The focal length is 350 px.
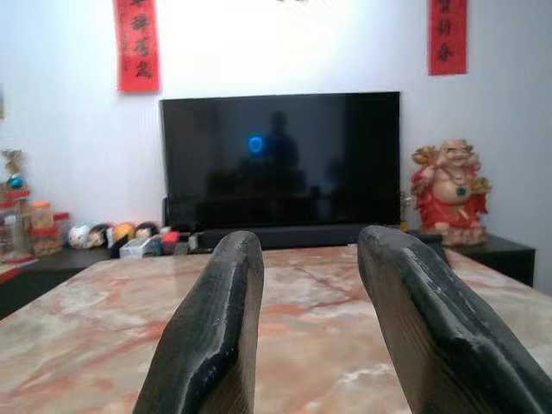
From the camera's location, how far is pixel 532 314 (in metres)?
0.471

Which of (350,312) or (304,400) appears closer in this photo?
(304,400)

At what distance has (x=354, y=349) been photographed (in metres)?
0.407

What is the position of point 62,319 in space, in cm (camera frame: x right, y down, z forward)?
(-33.1, 17.7, 53.8)

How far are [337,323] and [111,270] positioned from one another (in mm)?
571

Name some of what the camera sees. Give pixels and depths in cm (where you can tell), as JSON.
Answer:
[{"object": "red figurine", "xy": [448, 191], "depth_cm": 138.3}, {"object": "black TV", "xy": [280, 159]}]

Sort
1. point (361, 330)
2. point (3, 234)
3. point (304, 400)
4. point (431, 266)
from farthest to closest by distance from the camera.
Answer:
point (3, 234) → point (361, 330) → point (304, 400) → point (431, 266)

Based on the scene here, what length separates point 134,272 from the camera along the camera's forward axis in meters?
0.777

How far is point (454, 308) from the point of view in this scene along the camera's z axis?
61mm

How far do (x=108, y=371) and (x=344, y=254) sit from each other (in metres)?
0.547

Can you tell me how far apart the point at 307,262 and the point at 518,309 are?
38.5 centimetres

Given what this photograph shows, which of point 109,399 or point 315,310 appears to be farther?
point 315,310

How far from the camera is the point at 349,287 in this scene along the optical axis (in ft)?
1.963

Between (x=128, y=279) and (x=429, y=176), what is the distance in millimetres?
1190

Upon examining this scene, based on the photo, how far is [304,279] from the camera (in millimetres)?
650

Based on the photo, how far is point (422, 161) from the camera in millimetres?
1492

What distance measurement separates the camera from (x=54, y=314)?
55.8cm

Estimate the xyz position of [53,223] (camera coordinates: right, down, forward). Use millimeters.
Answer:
(-942, 79, 1466)
